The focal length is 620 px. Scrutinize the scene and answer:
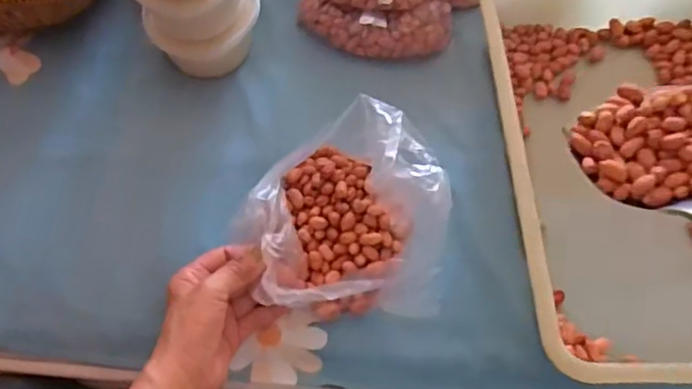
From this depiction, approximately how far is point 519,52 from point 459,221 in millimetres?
193

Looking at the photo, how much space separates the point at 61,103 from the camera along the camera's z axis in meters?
0.606

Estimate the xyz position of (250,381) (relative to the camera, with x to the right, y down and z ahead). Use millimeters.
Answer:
(-80, 153, 510)

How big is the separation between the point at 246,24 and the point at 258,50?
0.043 m

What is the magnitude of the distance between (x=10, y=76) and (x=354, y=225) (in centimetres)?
40.9

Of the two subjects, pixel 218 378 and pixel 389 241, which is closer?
pixel 218 378

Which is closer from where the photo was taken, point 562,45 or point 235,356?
point 235,356

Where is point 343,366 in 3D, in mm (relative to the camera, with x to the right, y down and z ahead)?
(-4, 139, 514)

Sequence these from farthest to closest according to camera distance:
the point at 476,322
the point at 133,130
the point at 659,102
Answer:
1. the point at 133,130
2. the point at 476,322
3. the point at 659,102

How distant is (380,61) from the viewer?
652 millimetres

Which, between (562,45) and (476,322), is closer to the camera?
(476,322)

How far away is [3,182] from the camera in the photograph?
54.9cm

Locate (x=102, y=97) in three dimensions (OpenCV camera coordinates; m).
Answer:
(-0.251, -0.100, 0.612)

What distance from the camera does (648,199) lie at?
42.8 cm

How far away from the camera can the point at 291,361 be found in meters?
0.528

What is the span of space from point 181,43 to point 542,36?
0.358m

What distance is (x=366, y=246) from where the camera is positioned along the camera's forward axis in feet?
1.697

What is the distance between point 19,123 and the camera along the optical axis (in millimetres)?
593

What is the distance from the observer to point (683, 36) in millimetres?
633

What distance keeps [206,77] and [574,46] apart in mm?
364

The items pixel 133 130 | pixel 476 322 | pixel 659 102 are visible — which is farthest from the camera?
pixel 133 130

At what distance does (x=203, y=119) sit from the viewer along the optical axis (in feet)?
1.969

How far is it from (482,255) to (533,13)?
0.869 ft
